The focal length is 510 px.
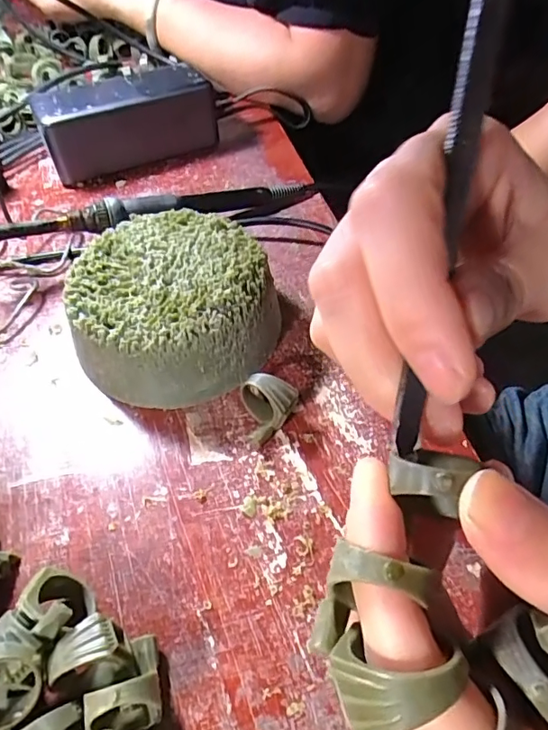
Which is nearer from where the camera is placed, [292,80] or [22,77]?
[292,80]

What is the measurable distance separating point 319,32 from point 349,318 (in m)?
0.395

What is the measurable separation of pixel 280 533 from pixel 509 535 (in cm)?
12.4

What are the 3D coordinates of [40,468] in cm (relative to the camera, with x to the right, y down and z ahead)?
(-10.7, 4.7, 23.2)

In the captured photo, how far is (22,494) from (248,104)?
0.359m

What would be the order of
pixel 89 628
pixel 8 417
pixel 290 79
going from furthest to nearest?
pixel 290 79, pixel 8 417, pixel 89 628

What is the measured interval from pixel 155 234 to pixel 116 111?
0.158 m

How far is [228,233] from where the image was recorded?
268 mm

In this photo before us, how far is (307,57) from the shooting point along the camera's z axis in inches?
16.73

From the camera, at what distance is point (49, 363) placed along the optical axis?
273 mm

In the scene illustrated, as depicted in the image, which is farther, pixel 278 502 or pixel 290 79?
pixel 290 79

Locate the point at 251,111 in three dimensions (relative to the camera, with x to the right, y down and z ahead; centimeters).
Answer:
(-1.9, -21.9, 43.9)

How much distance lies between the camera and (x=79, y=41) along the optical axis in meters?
0.520

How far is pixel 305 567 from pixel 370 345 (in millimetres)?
119

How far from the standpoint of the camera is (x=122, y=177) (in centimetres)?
38.6

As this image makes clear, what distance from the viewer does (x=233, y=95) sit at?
41.7 cm

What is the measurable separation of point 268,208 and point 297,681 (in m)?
0.283

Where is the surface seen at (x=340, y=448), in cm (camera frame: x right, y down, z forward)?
(3.1, 3.8, 23.4)

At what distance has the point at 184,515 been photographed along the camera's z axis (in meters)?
0.216

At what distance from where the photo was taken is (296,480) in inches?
8.81

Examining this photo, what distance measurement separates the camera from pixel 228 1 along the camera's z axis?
47.3 centimetres

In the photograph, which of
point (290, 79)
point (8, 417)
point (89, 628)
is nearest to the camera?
point (89, 628)
